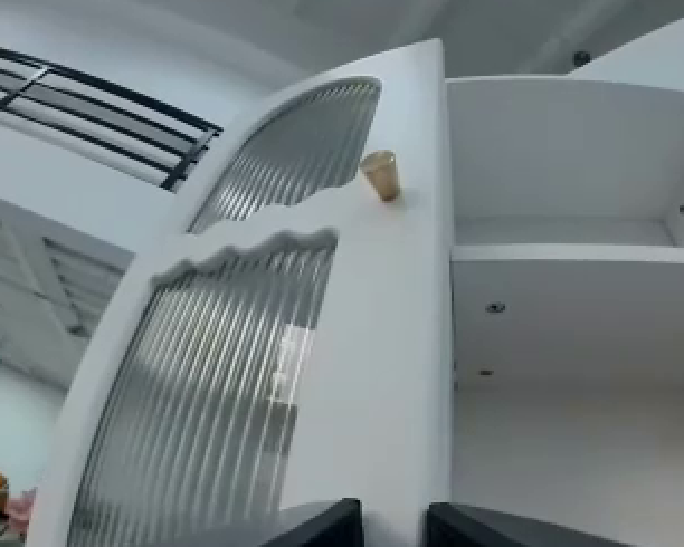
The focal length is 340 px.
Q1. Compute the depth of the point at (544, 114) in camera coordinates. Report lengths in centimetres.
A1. roughly 39.8 cm

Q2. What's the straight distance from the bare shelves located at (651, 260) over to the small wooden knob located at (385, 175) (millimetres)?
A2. roughly 177 mm

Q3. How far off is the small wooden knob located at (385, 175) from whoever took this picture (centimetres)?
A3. roughly 17.6 cm

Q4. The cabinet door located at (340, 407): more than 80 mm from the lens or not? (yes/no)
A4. yes

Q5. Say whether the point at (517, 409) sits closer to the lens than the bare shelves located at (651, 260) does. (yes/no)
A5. no

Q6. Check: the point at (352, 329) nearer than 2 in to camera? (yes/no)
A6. no

